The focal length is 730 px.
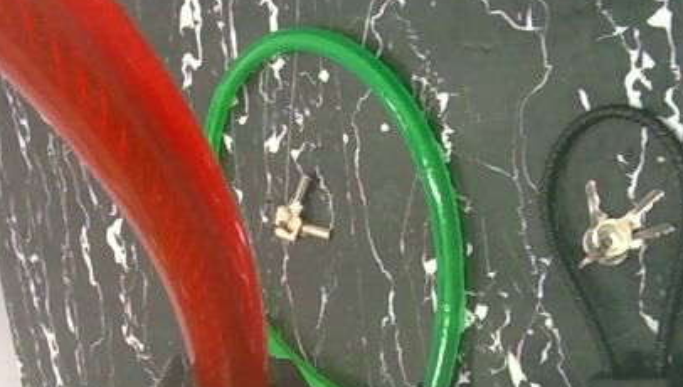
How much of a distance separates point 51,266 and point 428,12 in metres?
0.46

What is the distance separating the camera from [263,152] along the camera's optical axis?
445 mm

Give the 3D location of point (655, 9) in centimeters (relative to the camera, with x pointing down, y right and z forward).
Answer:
(-6.7, 11.5, 29.6)

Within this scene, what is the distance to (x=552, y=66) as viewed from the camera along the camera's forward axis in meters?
0.32

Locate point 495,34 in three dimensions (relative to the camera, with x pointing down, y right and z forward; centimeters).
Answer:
(-6.8, 6.5, 33.9)

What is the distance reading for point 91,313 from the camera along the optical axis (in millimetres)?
622

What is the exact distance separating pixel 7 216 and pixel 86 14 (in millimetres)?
712

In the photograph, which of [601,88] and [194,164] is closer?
[194,164]

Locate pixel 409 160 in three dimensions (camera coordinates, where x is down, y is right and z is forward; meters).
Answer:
(-0.016, 0.033, 0.377)

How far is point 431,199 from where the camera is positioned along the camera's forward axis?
35.9 cm

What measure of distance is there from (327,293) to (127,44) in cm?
35.8

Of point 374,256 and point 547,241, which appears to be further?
point 374,256

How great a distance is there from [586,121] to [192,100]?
0.26 m

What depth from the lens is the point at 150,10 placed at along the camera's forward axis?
0.50 meters

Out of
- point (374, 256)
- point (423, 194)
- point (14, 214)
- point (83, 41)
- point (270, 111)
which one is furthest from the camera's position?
point (14, 214)

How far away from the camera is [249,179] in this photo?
1.502 feet

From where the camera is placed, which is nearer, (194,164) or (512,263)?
(194,164)

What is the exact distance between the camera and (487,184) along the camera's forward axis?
13.79 inches

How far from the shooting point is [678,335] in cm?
30.1

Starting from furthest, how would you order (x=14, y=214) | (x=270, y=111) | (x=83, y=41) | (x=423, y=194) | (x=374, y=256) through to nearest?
(x=14, y=214)
(x=270, y=111)
(x=374, y=256)
(x=423, y=194)
(x=83, y=41)

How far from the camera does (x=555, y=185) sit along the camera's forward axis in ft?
1.08

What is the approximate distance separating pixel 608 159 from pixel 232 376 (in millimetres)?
243

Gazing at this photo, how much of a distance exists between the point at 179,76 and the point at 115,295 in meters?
0.21
